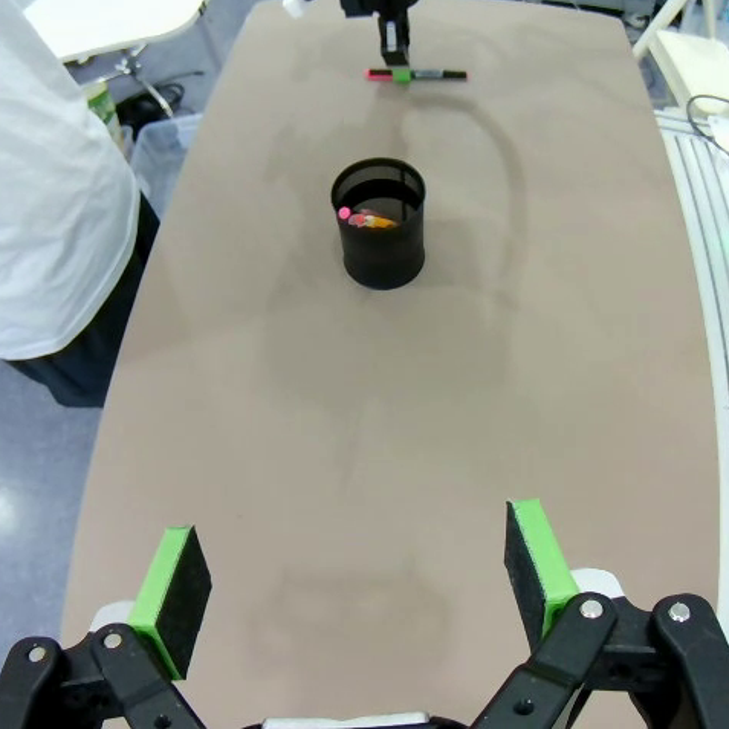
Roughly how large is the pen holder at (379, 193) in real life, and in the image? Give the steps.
True size ≈ 12.6 cm
Opposite edges: (378, 158), (378, 289)
Size in the image = 289 − 158 = 131 px
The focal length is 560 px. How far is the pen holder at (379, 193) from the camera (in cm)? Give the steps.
Depth = focal length × true size ÷ size in the image = 560 × 12.6 ÷ 131 = 53.9 cm
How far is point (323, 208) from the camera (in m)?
0.58
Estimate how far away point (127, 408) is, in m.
0.52
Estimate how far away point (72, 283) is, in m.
0.63
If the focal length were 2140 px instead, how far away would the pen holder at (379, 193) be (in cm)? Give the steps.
Depth = focal length × true size ÷ size in the image = 2140 × 12.6 ÷ 131 = 205.8 cm
